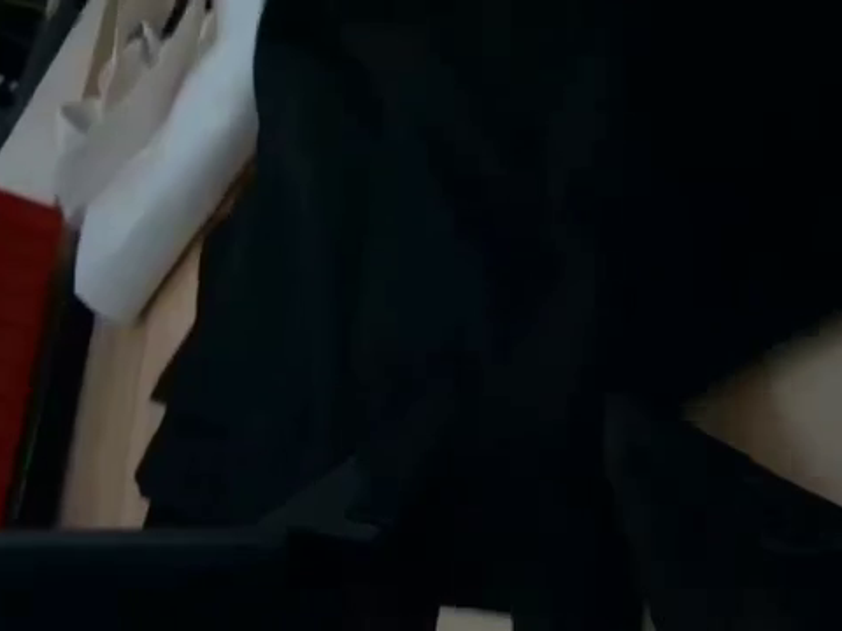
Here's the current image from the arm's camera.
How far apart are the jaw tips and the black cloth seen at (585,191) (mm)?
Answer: around 97 mm
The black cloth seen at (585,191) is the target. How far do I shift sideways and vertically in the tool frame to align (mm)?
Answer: 21 mm to the right and 32 mm up
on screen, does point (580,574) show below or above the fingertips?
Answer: below
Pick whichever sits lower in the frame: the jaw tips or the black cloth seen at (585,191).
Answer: the jaw tips
